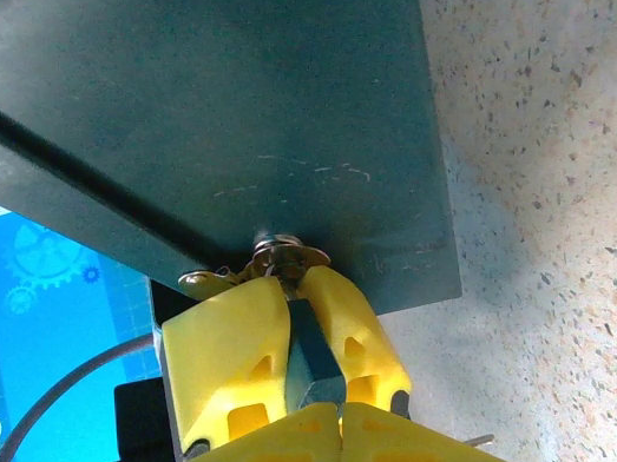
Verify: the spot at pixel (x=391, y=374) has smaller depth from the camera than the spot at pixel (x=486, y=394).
Yes.
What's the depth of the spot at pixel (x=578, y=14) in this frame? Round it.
Roughly 10 cm.
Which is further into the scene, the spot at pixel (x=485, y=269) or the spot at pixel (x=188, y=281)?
The spot at pixel (x=485, y=269).
